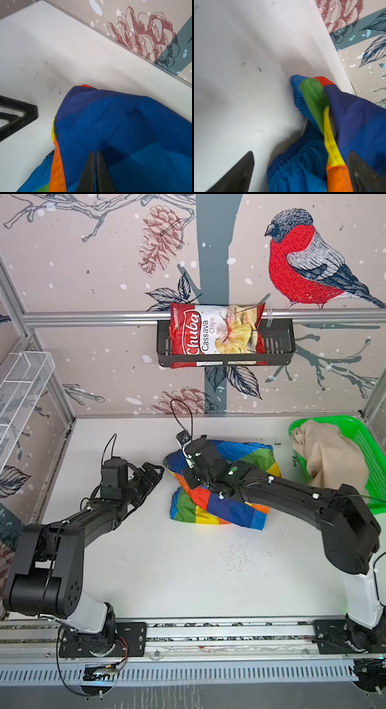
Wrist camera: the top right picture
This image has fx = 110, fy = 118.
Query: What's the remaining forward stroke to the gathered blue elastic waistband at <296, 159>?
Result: 4.5 cm
